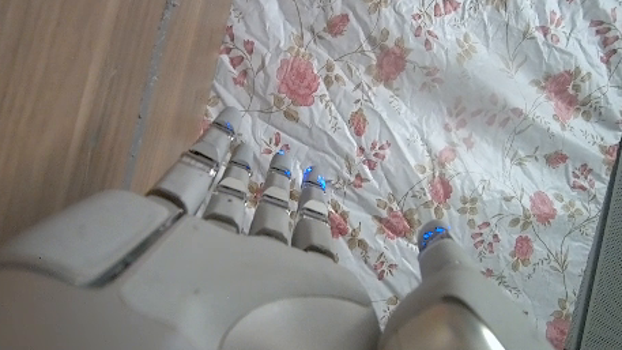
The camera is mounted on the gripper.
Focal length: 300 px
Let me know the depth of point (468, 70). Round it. 58 cm.
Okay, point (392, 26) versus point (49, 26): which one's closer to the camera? Point (49, 26).
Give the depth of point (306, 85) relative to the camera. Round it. 54 cm.
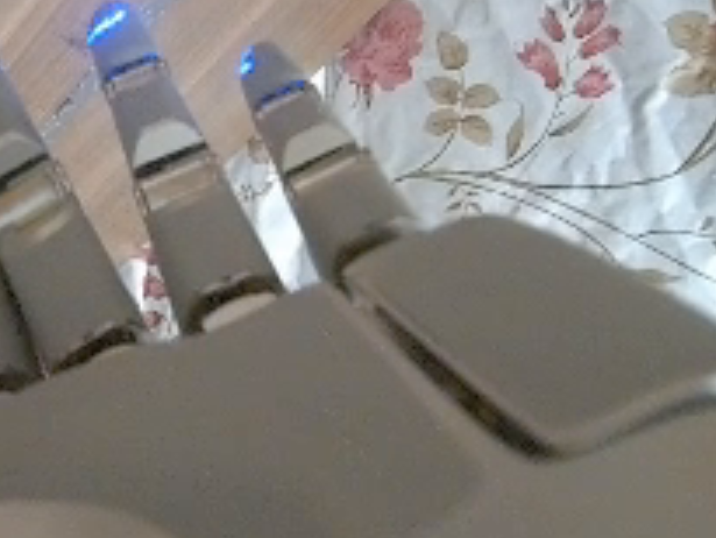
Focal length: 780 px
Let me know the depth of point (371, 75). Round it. 57 cm.
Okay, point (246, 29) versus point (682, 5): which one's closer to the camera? Point (246, 29).
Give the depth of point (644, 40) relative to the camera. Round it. 52 cm.
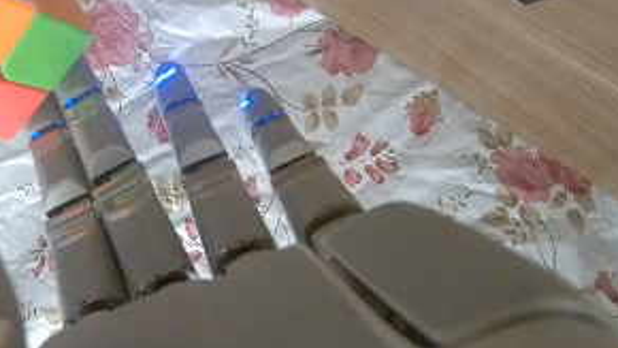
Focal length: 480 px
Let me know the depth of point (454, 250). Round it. 8 cm.
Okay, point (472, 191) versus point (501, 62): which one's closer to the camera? Point (501, 62).
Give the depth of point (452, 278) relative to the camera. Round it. 7 cm.
